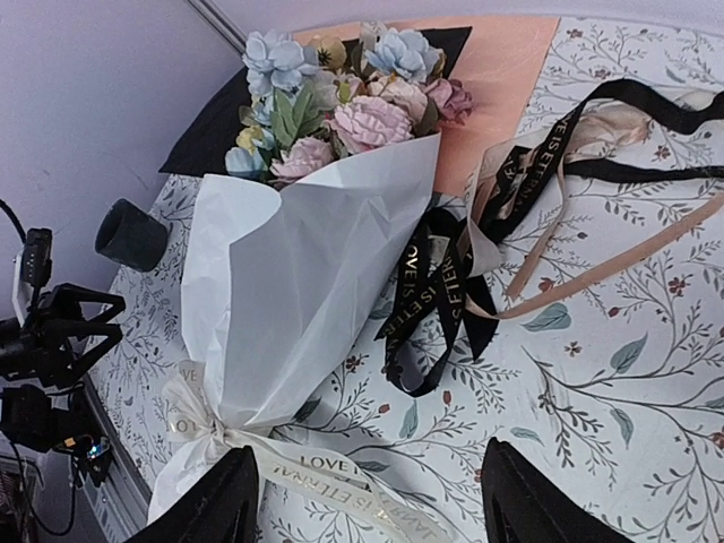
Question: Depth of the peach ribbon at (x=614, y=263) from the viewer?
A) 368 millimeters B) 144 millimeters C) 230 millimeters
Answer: C

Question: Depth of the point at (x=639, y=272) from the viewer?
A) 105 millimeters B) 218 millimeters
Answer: B

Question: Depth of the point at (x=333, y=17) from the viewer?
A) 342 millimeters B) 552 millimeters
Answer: B

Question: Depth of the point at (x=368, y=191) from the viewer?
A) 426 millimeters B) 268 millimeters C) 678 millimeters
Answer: B

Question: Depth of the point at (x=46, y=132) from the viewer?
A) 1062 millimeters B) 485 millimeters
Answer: B

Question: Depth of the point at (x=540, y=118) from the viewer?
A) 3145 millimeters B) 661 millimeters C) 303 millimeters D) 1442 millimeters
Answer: C

